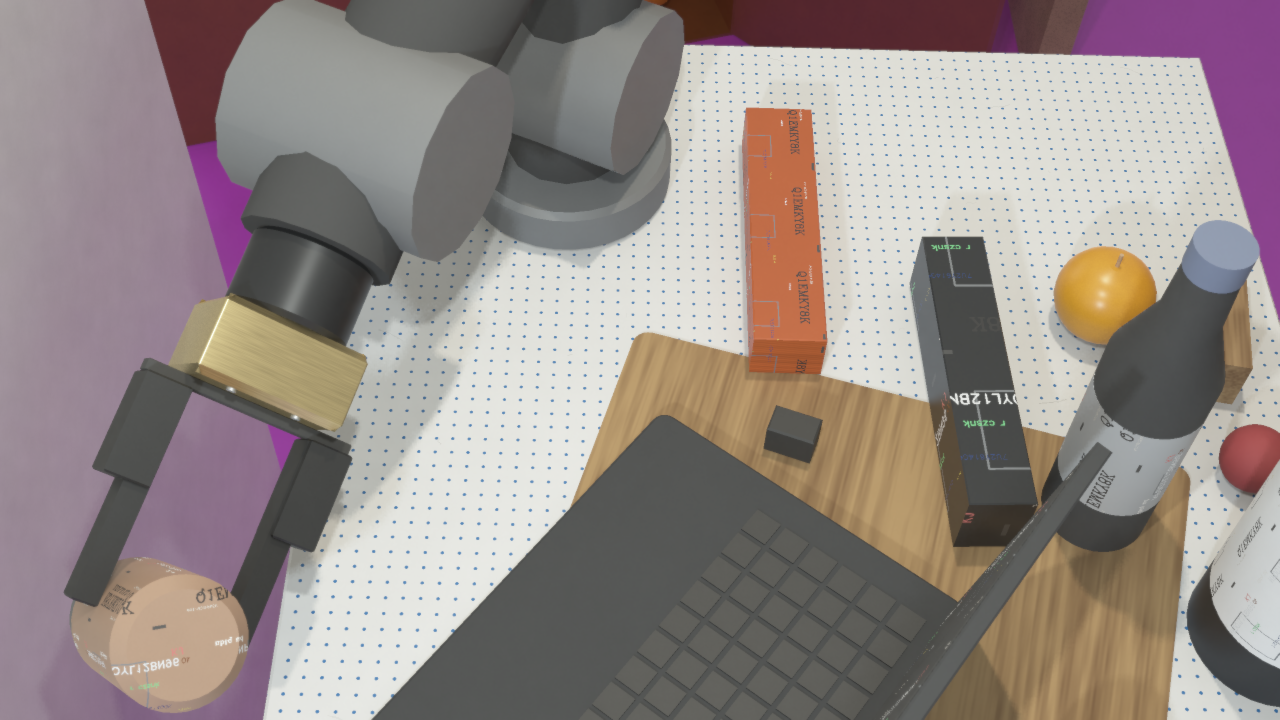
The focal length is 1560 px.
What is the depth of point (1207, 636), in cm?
83.1
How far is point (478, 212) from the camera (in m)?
0.82
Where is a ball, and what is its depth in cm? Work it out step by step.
Location: (1249, 456)
Edge pixels: (1230, 482), (1267, 426)
Size in pixels = sqrt((1267 - 1230)**2 + (482 - 426)**2) = 67 px
Physical size ~ 3.8 cm
Depth = focal length * physical size / size in pixels = 1560 * 3.8 / 67 = 88.5 cm
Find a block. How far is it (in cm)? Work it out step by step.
Location: (792, 434)
Edge pixels: (768, 426), (816, 441)
Size in pixels = sqrt((816 - 768)**2 + (441 - 426)**2) = 50 px
Physical size ~ 2.9 cm
Depth = focal length * physical size / size in pixels = 1560 * 2.9 / 50 = 90.5 cm
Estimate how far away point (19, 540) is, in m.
0.89
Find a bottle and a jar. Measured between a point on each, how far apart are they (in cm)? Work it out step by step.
Bottle: pixel (1154, 391), depth ~ 76.5 cm
Jar: pixel (163, 635), depth ~ 68.3 cm
Gap across the image ~ 47.4 cm
Depth gap = 76.5 - 68.3 = 8.2 cm
Total distance = sqrt(gap across the image**2 + depth gap**2) = sqrt(47.4**2 + 8.2**2) = 48.1 cm
